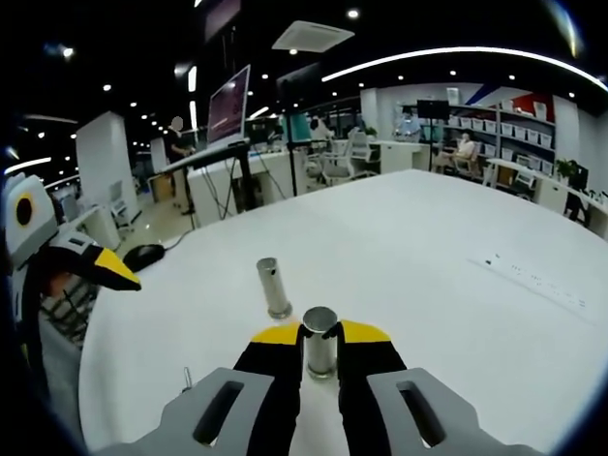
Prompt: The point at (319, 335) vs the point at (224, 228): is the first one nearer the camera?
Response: Yes.

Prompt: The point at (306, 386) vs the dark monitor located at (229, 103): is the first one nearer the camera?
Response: Yes.

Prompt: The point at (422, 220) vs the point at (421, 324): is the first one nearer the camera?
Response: No.

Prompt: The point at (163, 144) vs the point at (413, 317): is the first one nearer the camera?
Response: No.

